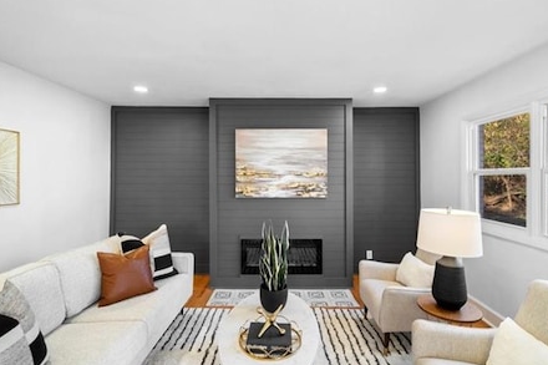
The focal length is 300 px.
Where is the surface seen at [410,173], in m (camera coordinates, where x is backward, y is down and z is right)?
(-4.55, -0.14, 2.08)

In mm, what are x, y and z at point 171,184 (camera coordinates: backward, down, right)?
(-4552, 32, -1561)

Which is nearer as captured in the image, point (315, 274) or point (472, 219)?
point (472, 219)

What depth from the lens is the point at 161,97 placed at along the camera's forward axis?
3946 mm

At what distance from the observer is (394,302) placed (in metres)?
2.40

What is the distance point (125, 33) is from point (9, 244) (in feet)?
7.55

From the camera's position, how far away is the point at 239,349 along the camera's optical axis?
1.82 m

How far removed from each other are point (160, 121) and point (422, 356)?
4249 millimetres

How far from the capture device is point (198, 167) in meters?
4.54

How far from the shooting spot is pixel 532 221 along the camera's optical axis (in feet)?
8.49

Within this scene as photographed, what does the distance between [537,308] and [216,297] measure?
3.06 metres

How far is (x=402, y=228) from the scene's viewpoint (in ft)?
14.9

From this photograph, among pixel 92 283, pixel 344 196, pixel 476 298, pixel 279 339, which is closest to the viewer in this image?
pixel 279 339

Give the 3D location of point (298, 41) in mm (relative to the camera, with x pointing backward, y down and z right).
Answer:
(-2253, -1075, 186)

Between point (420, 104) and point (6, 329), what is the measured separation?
4817mm

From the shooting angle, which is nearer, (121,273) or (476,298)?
(121,273)

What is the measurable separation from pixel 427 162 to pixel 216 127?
3.02 m

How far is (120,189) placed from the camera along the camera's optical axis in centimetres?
453

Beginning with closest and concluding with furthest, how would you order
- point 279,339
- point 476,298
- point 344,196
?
point 279,339 → point 476,298 → point 344,196

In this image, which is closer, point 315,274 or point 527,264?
point 527,264

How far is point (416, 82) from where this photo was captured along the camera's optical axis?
330 cm

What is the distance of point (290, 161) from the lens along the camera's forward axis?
4010 millimetres

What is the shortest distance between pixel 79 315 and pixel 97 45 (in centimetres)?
206
